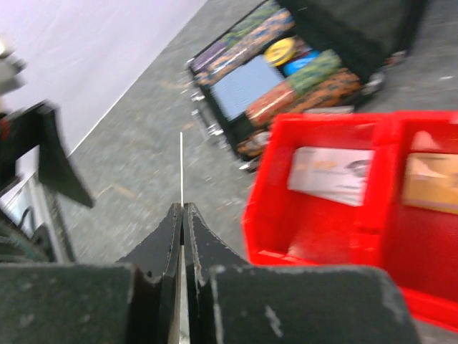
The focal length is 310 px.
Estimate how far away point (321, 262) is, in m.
0.349
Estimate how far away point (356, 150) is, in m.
0.365
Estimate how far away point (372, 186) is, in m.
0.280
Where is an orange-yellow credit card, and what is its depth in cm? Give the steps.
Pixel: (447, 178)
Edges: (446, 212), (449, 154)
Size in the image = √((449 − 446)² + (212 − 154)²) = 58 px
Real size ≈ 5.8 cm
Depth = focal length × real size / size in the image = 310 × 5.8 / 58 = 31.0 cm
